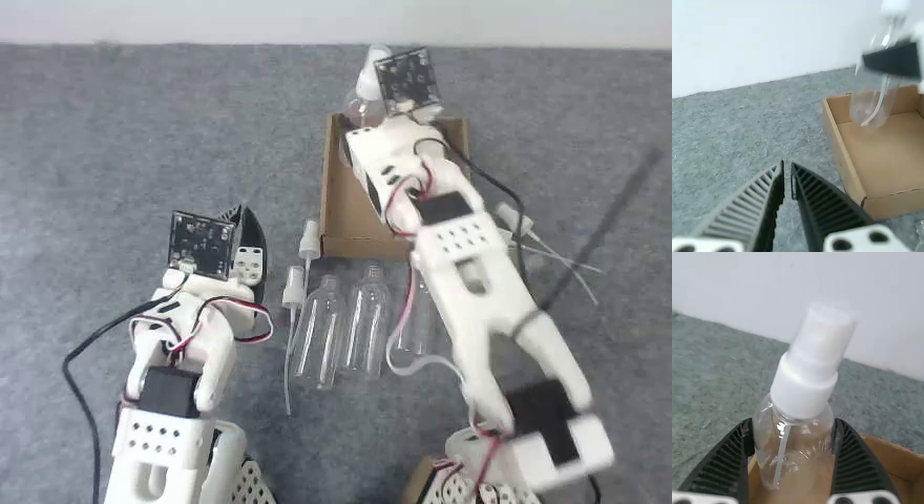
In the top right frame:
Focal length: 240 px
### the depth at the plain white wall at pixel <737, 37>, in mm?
533 mm.

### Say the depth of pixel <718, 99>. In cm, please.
53.3 cm.

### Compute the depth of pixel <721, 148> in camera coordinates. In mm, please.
422 mm.

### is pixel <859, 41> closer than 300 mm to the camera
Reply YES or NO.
NO.

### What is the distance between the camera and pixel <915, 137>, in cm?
38.4 cm.

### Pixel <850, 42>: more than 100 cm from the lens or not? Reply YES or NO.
NO.

